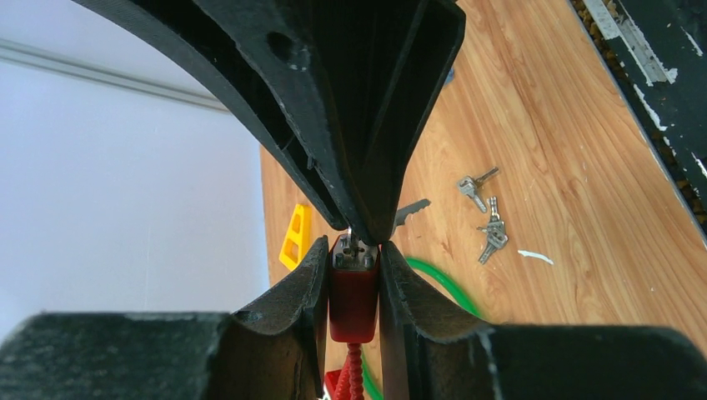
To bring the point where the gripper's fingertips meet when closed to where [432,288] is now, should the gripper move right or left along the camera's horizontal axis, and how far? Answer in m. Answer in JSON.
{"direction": "right", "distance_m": 0.021}

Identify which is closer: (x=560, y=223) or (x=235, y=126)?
(x=560, y=223)

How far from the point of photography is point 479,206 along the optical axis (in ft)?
1.197

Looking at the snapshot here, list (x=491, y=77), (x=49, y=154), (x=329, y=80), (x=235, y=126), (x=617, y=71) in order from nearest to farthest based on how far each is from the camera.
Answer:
(x=329, y=80) < (x=617, y=71) < (x=491, y=77) < (x=49, y=154) < (x=235, y=126)

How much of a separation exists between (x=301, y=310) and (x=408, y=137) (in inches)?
2.81

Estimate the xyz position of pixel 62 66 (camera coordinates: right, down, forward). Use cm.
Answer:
(-60.9, -28.1, 72.9)

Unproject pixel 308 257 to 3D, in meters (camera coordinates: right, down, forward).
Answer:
(-0.017, 0.018, 0.120)

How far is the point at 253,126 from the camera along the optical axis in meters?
0.107

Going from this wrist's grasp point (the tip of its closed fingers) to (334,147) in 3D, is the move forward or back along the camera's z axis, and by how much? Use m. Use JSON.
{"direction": "back", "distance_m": 0.056}

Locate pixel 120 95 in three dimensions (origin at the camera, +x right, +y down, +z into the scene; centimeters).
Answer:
(-53.3, -24.1, 79.3)

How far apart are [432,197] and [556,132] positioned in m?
0.151

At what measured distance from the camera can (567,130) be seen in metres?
0.306

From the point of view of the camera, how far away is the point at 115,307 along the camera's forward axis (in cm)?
63.5

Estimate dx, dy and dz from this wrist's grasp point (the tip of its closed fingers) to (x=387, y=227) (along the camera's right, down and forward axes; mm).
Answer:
(11, -9, -23)

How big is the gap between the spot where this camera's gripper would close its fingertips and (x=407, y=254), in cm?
30.8

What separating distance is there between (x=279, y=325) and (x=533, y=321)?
308 mm

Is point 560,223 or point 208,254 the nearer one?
point 560,223

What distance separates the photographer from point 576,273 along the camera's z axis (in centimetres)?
28.9

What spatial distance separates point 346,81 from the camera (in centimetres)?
9.4

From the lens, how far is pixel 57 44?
70.3cm

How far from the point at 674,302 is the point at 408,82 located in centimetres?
25.2

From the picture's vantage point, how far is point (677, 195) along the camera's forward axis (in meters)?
0.243

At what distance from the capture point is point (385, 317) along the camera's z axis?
119 millimetres

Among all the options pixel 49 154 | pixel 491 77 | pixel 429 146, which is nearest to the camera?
pixel 491 77

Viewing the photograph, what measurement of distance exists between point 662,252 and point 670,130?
86mm

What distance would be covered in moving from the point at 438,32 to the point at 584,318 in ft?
0.885

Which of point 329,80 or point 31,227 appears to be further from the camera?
point 31,227
